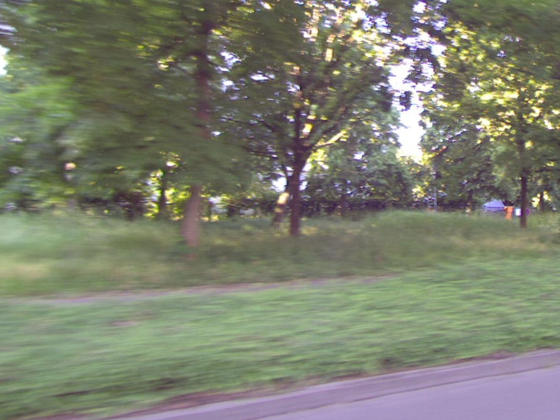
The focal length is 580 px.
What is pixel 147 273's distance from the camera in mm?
10319

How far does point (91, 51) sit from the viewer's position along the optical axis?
9.21 meters

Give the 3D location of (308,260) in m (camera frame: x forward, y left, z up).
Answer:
(12.23, -0.63, -1.03)

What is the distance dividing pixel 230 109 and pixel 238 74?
4.87ft

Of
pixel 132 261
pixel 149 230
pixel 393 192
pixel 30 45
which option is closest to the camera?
pixel 30 45

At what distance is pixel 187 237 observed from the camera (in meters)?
11.9

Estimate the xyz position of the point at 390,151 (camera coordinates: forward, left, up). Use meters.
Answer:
(33.50, -6.58, 3.32)

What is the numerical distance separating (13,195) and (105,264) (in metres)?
1.79

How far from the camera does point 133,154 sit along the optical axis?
1004 cm

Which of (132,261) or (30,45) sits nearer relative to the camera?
(30,45)

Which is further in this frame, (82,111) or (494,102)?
(494,102)

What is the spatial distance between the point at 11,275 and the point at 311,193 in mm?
26485

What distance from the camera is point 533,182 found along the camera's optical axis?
1129 inches

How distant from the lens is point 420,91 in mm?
19137

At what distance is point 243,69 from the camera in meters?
12.7

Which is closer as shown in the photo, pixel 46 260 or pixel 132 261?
pixel 46 260

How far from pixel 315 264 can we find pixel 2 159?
592 centimetres

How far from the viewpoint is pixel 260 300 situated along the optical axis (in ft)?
21.7

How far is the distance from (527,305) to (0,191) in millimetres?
8616

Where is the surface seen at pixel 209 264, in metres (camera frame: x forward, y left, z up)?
(11.72, 1.34, -1.03)

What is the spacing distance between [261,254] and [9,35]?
21.1 ft

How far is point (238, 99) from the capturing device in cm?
1255

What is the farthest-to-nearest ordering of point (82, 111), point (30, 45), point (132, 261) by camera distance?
point (132, 261) > point (82, 111) > point (30, 45)
